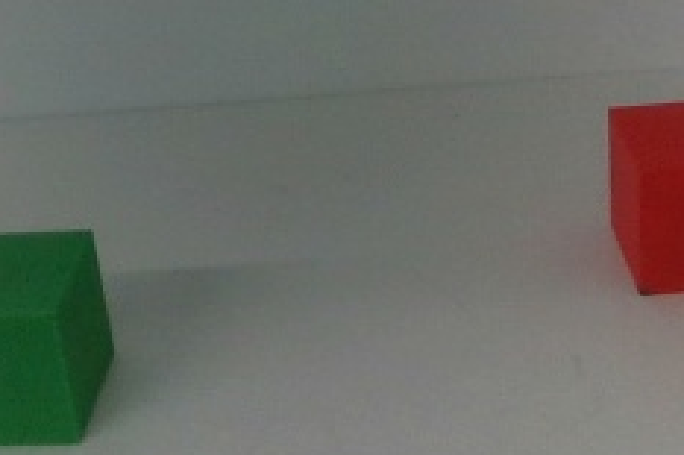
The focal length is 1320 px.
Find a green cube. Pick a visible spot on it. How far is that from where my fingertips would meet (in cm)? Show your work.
Where the fingertips would meet: at (326, 400), depth: about 11.9 cm
Green cube: at (13, 300), depth: about 41.4 cm
Forward = object depth - fingertip depth = 41.4 - 11.9 = 29.5 cm
Right of the fingertips: about -7.9 cm
Down from the fingertips: about 4.9 cm
Total distance = sqrt(forward^2 + right^2 + down^2) = sqrt(29.5^2 + (-7.9)^2 + 4.9^2) = 30.9 cm
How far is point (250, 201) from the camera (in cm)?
56.4
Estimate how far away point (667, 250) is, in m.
0.452
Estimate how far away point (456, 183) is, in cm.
55.7
